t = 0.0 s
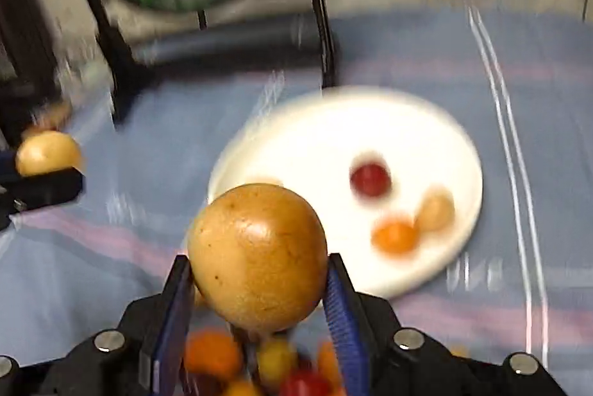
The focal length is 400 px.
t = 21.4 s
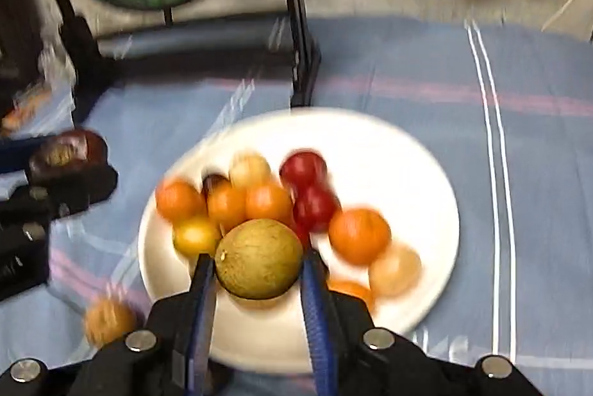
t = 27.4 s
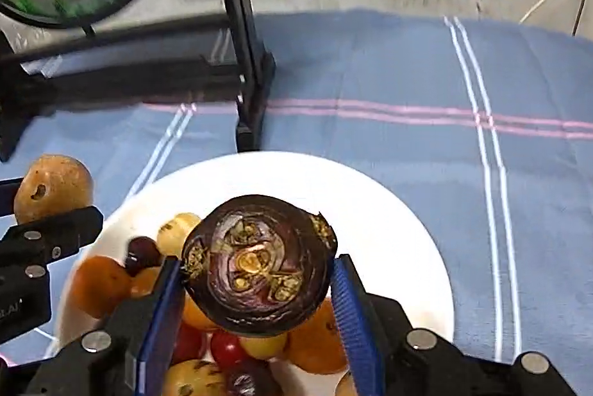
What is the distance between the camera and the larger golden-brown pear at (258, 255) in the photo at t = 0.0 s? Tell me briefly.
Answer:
About 0.103 m.
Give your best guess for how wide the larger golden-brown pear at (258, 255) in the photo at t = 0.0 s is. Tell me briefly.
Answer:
Close to 0.040 m.
